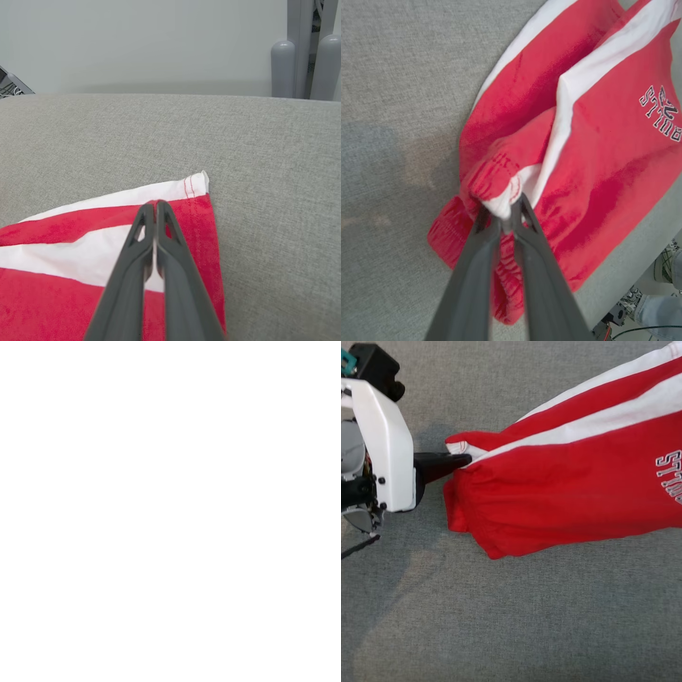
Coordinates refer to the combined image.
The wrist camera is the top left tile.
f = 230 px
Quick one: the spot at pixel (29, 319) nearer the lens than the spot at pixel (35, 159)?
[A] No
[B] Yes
B
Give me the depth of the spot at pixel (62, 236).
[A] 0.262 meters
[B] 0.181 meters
B
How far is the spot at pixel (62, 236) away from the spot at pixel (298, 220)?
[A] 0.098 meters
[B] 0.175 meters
B
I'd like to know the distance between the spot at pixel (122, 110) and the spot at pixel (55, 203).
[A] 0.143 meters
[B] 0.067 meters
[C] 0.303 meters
A
